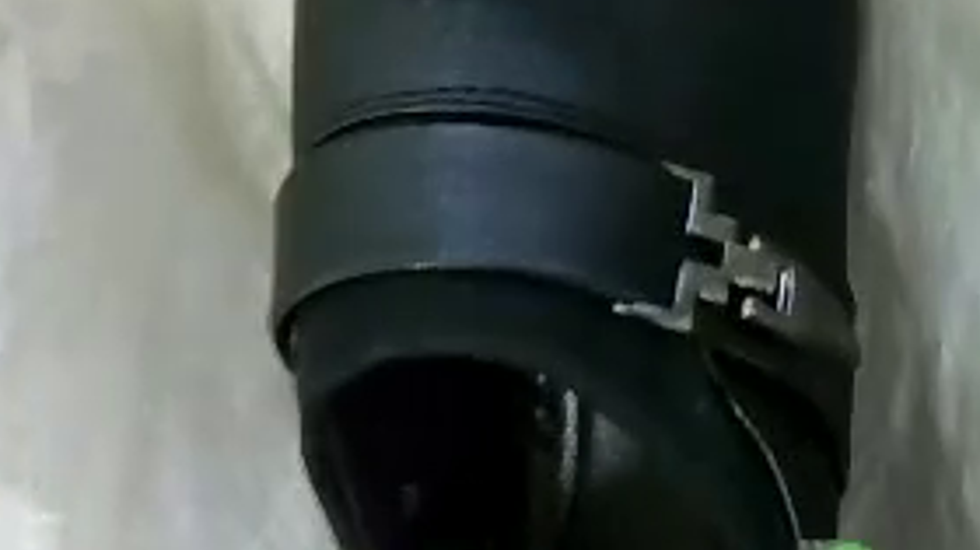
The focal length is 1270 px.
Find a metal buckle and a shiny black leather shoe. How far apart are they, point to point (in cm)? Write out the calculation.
Metal buckle: at (754, 282), depth: about 15.8 cm
Shiny black leather shoe: at (568, 306), depth: about 14.5 cm
Offset in the image plane: about 2.4 cm
Depth offset = 15.8 - 14.5 = 1.3 cm
Total distance = sqrt(offset in the image plane^2 + depth offset^2) = sqrt(2.4^2 + 1.3^2) = 2.7 cm
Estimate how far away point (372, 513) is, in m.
0.156
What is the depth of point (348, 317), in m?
0.148
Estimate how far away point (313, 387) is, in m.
0.150
